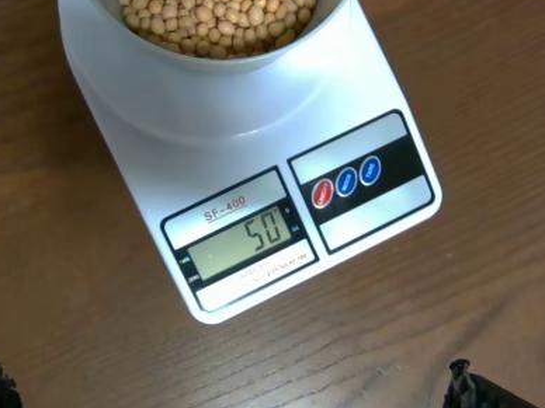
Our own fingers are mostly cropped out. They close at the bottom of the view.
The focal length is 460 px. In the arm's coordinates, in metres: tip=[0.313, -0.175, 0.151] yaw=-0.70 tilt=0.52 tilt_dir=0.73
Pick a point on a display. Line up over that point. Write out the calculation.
Display: pixel (260, 232)
Where the gripper would land: (209, 318)
Gap right in the image ~ 0.026 m
Gap up in the image ~ 0.045 m
Image right, in the arm's axes = (cos(yaw), sin(yaw)) = (cos(-0.70), sin(-0.70)) = (0.765, -0.644)
Image up, in the arm's axes = (-sin(yaw), cos(yaw)) = (0.644, 0.765)
Move = gap right * image right + gap up * image up = 0.026 * (0.765, -0.644) + 0.045 * (0.644, 0.765) = (0.049, 0.018) m
Goal = tip + move = (0.313, -0.175) + (0.049, 0.018) = (0.362, -0.157) m
Distance to move = sqrt(0.049**2 + 0.018**2) = 0.052 m
Lined up before moving (within 0.02 m)? 0.052 >= 0.02, so no
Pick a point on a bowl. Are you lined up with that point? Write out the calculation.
Bowl: pixel (222, 68)
Where the gripper would land: (209, 318)
Gap right in the image ~ 0.001 m
Gap up in the image ~ 0.108 m
Image right, in the arm's axes = (cos(yaw), sin(yaw)) = (cos(-0.70), sin(-0.70)) = (0.765, -0.644)
Image up, in the arm's axes = (-sin(yaw), cos(yaw)) = (0.644, 0.765)
Move = gap right * image right + gap up * image up = 0.001 * (0.765, -0.644) + 0.108 * (0.644, 0.765) = (0.070, 0.082) m
Goal = tip + move = (0.313, -0.175) + (0.070, 0.082) = (0.383, -0.093) m
Distance to move = sqrt(0.070**2 + 0.082**2) = 0.108 m
Lined up (within 0.02 m)? 0.108 >= 0.02, so no
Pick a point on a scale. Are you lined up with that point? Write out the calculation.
Scale: pixel (273, 159)
Where the gripper would land: (209, 318)
Gap right in the image ~ 0.031 m
Gap up in the image ~ 0.082 m
Image right, in the arm's axes = (cos(yaw), sin(yaw)) = (cos(-0.70), sin(-0.70)) = (0.765, -0.644)
Image up, in the arm's axes = (-sin(yaw), cos(yaw)) = (0.644, 0.765)
Move = gap right * image right + gap up * image up = 0.031 * (0.765, -0.644) + 0.082 * (0.644, 0.765) = (0.077, 0.043) m
Goal = tip + move = (0.313, -0.175) + (0.077, 0.043) = (0.390, -0.132) m
Distance to move = sqrt(0.077**2 + 0.043**2) = 0.088 m
Lined up (within 0.02 m)? 0.088 >= 0.02, so no
